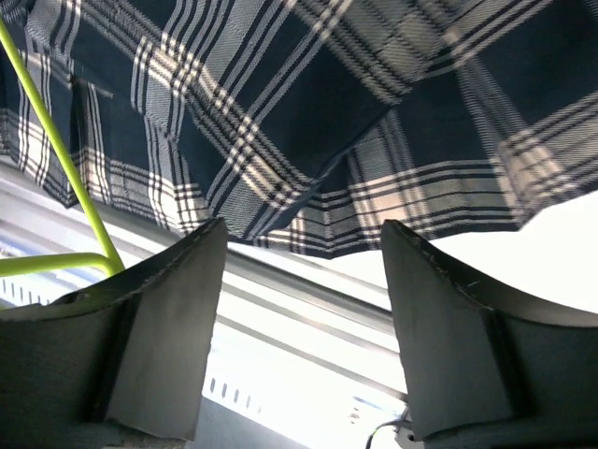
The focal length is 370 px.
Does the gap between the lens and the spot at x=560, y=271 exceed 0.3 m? no
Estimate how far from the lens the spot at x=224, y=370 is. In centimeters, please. 29.2 cm
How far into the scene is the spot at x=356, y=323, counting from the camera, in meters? 0.250 m
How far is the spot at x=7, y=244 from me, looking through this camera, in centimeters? 32.6 cm
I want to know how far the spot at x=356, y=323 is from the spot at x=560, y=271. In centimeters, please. 12.5 cm
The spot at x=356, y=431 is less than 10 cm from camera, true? no
